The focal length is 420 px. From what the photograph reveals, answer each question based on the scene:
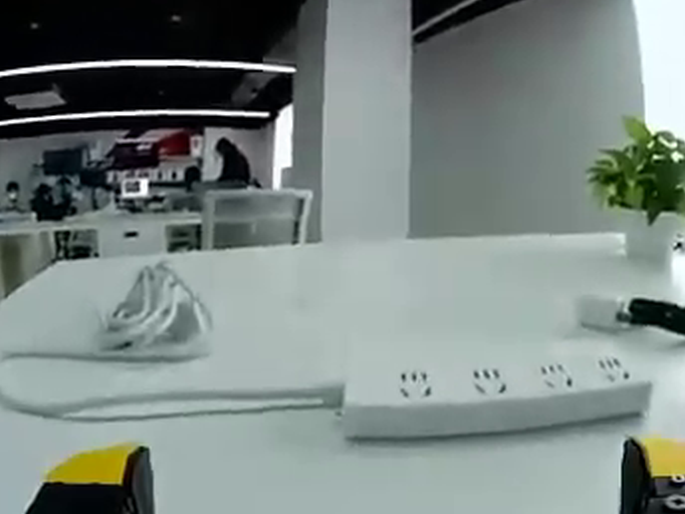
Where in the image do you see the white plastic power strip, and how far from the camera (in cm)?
(498, 393), 22.7 cm

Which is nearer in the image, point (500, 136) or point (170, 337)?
point (170, 337)

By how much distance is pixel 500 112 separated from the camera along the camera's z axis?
9.551 ft

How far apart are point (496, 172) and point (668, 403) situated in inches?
118.56

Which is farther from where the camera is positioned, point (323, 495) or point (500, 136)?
point (500, 136)

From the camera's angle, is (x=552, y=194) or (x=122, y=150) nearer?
(x=552, y=194)

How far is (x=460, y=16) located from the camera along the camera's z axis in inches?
124.51

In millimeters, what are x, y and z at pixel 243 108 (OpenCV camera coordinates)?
(-1301, -1909, 5154)

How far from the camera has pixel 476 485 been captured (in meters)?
0.18

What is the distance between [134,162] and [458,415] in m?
5.28

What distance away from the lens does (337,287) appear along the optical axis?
0.60 meters

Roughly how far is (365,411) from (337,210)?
9.122ft

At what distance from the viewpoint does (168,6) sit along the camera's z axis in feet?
10.76

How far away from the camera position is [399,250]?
0.99m

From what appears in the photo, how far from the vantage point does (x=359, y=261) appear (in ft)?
2.75

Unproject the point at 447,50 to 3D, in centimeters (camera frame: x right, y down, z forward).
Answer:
(89.7, -183.1, 335.1)

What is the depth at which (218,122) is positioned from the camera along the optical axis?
5.04 meters

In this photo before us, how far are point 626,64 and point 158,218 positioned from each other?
289.1cm
